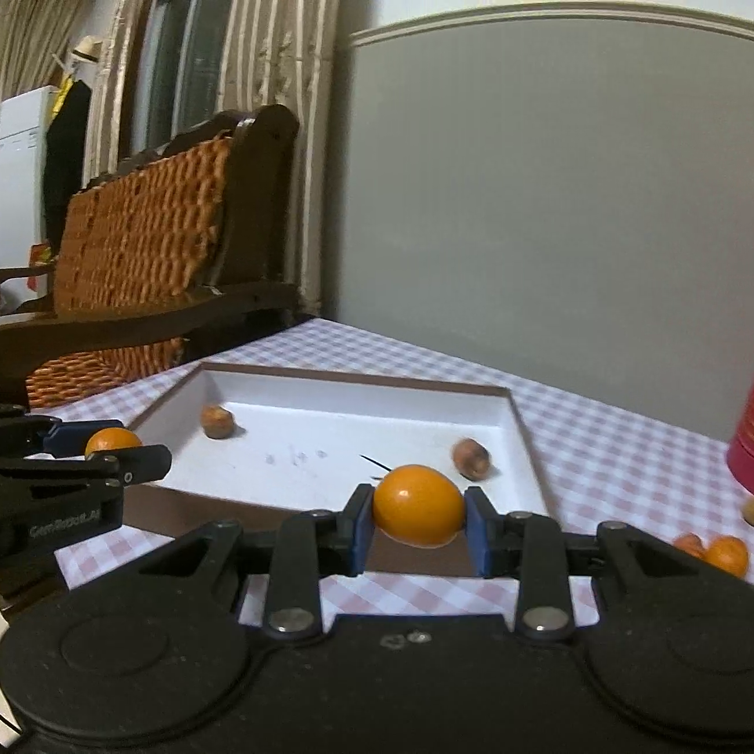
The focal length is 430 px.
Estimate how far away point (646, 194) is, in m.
0.444
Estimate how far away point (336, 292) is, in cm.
79.4
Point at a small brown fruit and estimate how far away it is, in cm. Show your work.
Position in the image: (470, 459)
Edge pixels: (455, 444), (487, 475)
Size in the image = √((487 − 455)² + (475 − 444)²) = 45 px
Actual size ≈ 3.8 cm
Distance from the camera = focal length × actual size ÷ size in the image = 430 × 3.8 ÷ 45 = 36.3 cm
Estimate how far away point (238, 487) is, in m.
0.316
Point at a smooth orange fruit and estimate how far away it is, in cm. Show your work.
Position in the image: (419, 506)
Edge pixels: (406, 543), (431, 469)
Size in the image = √((431 − 406)² + (543 − 469)²) = 78 px
Actual size ≈ 2.5 cm
Distance from the camera = focal length × actual size ÷ size in the image = 430 × 2.5 ÷ 78 = 13.8 cm
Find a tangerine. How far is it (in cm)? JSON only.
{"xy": [112, 438], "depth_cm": 18.0}
